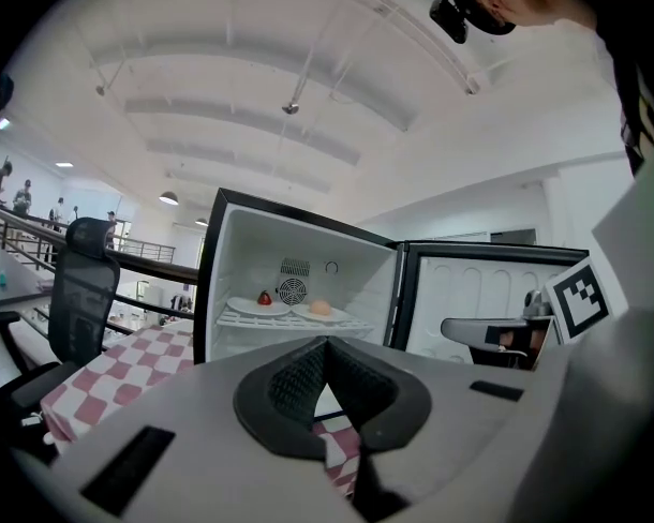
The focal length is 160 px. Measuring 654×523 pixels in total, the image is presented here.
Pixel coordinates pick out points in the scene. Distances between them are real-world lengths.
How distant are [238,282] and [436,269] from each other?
490 mm

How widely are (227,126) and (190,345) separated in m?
3.430

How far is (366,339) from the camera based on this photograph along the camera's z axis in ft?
1.341

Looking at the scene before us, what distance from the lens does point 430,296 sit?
30.8cm

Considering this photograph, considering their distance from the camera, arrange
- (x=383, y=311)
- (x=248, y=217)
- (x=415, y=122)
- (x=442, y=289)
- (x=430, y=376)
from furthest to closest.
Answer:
(x=415, y=122)
(x=383, y=311)
(x=442, y=289)
(x=248, y=217)
(x=430, y=376)

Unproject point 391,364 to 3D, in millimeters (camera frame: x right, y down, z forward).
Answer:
(31, 50, 68)

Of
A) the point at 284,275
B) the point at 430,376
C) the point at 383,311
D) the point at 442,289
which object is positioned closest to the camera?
the point at 430,376

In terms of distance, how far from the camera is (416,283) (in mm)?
322

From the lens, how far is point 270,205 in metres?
0.253

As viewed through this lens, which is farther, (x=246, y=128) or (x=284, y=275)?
(x=246, y=128)

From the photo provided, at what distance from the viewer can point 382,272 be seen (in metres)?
0.401

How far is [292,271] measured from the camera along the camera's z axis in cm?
47.9

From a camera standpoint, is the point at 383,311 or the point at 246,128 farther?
the point at 246,128

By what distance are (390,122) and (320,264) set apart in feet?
9.262

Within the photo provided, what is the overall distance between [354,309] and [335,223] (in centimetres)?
28.4

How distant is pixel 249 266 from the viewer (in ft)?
1.395

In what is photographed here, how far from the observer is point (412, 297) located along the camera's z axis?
0.320 metres

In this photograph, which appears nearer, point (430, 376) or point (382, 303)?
point (430, 376)

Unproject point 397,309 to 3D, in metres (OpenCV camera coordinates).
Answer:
(0.162, 0.111, 0.349)

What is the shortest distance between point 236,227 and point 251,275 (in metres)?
0.189

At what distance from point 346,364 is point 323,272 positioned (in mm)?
440

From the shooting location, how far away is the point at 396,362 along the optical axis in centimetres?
7.0

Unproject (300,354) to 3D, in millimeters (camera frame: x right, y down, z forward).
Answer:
(-14, 50, 79)
